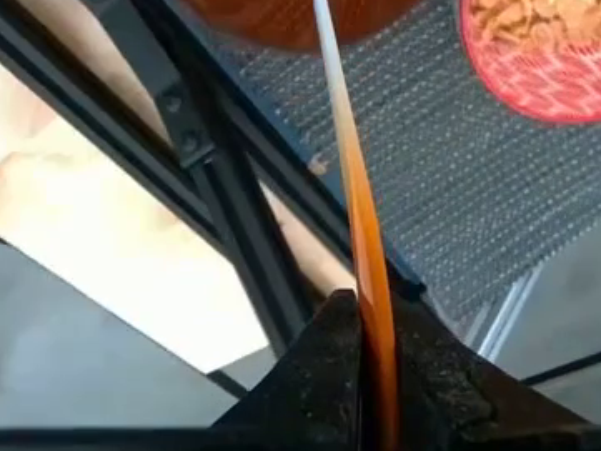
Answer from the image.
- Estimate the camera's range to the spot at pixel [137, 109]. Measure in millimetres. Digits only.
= 290
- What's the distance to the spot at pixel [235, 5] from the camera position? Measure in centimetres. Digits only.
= 22.7
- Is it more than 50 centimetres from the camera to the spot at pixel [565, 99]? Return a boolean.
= false
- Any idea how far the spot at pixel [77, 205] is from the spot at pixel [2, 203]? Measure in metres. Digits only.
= 0.045
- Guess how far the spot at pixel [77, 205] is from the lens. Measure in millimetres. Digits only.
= 337
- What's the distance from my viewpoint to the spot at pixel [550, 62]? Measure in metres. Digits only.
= 0.211
